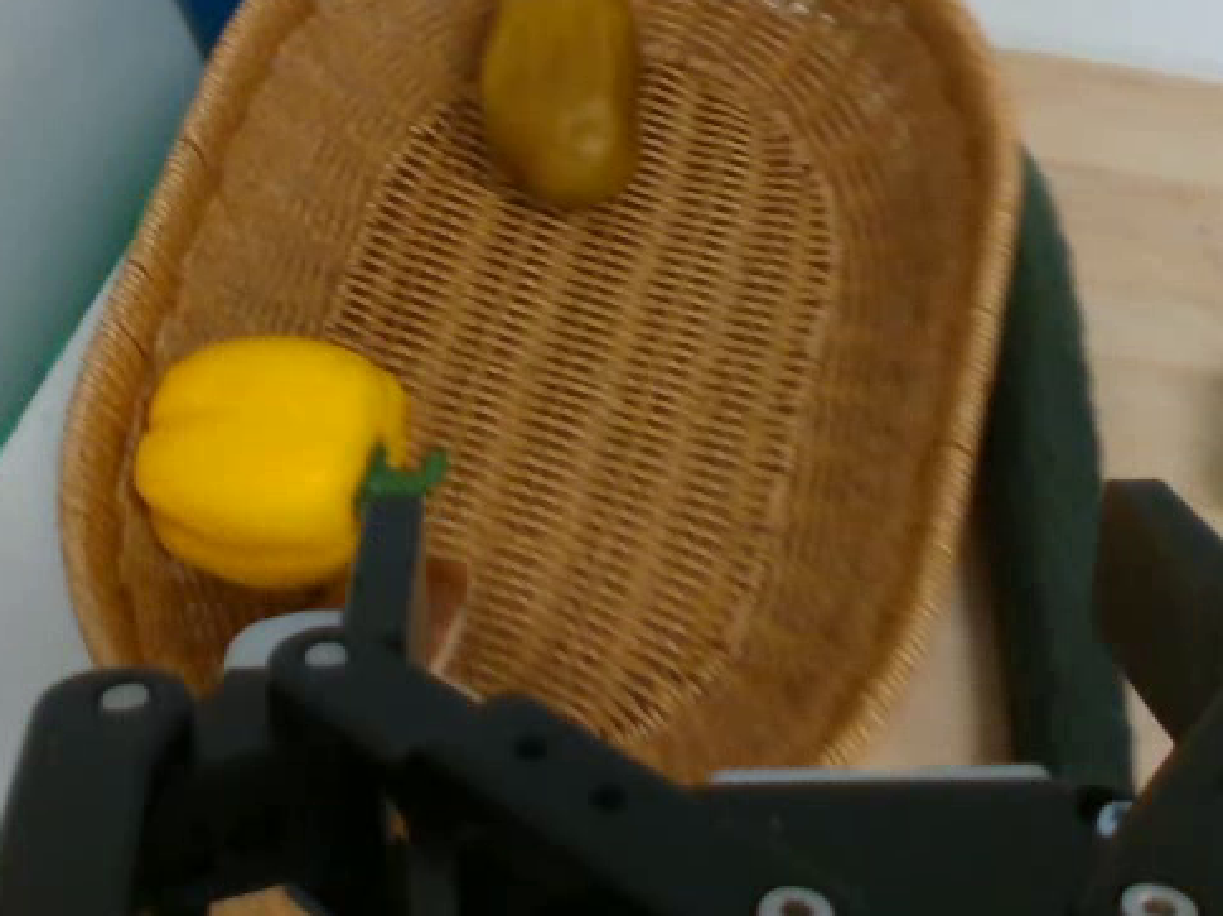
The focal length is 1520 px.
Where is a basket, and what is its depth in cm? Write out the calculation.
Location: (699, 392)
Opposite edges: (169, 159), (1000, 315)
Size in the image = √((1000 - 169)² + (315 - 159)²) = 846 px
True size ≈ 26.3 cm
Depth = focal length × true size / size in the image = 1520 × 26.3 / 846 = 47.3 cm
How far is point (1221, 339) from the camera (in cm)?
53.0
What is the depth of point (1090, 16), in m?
0.598
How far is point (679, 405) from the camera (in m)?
0.523
